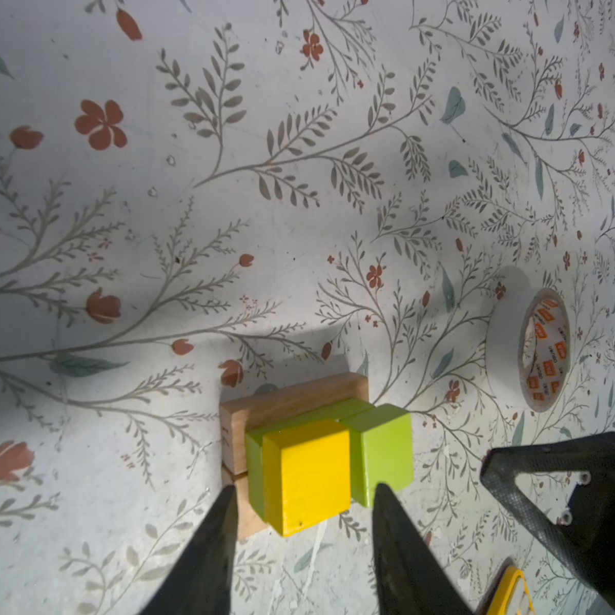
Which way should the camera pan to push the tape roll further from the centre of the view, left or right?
left
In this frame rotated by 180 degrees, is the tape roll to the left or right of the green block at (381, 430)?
left
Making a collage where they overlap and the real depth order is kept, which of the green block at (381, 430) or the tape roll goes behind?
the tape roll
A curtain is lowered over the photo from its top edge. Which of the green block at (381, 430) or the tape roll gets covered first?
the tape roll
